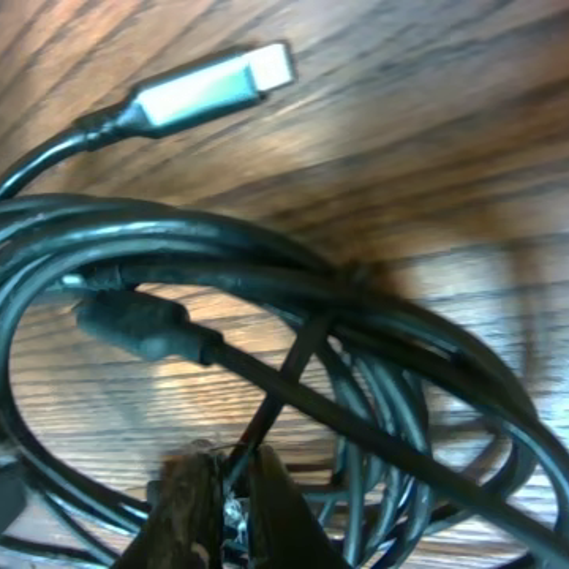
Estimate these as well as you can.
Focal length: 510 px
How much is the width of the small connector at pixel (218,86)?
Answer: About 0.01 m, judging by the image.
